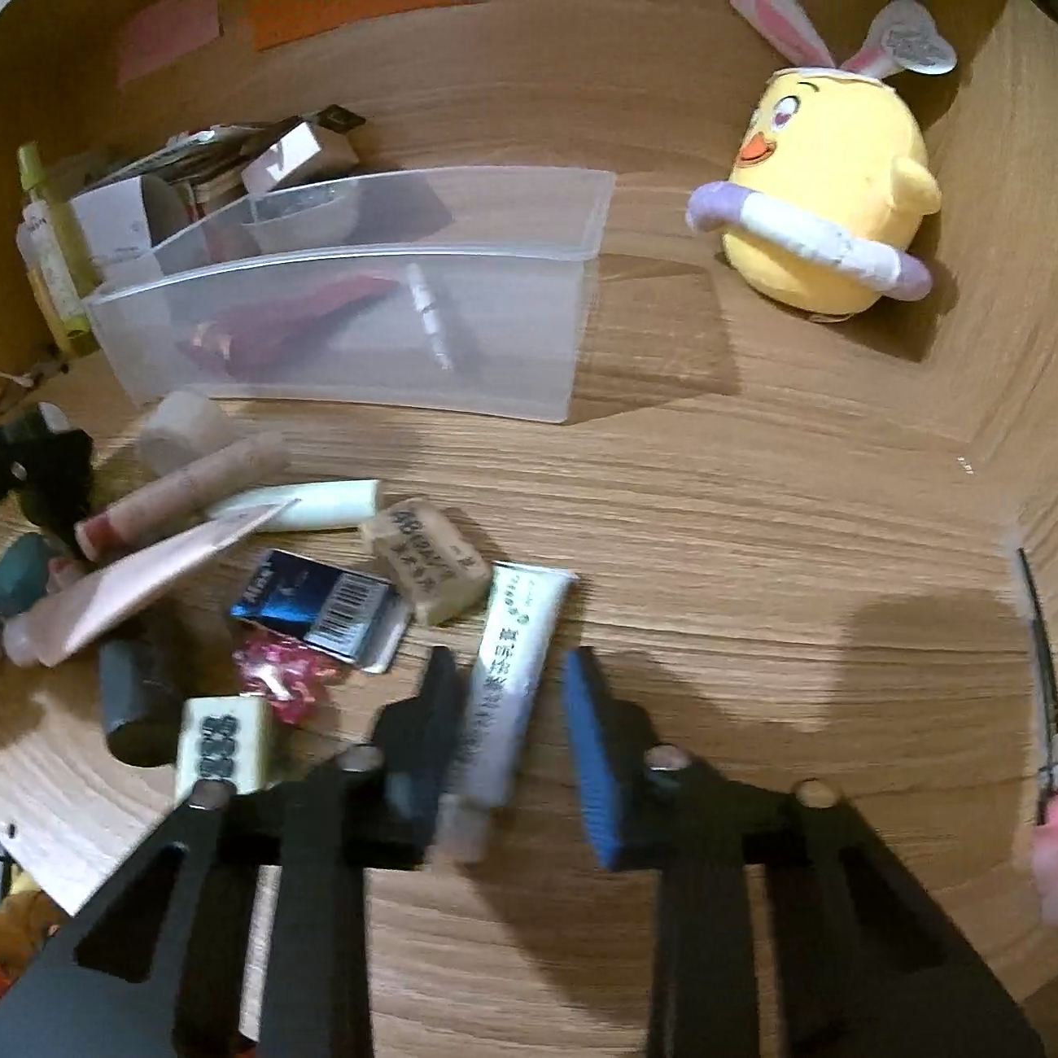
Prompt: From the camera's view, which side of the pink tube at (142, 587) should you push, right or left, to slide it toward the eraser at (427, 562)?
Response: left

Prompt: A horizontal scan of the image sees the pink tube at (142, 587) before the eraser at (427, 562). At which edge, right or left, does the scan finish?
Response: right

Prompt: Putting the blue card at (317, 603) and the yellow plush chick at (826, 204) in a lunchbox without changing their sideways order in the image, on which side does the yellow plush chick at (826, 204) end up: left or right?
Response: right

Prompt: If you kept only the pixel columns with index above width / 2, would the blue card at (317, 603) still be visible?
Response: no

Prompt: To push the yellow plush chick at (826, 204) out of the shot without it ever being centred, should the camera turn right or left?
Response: left

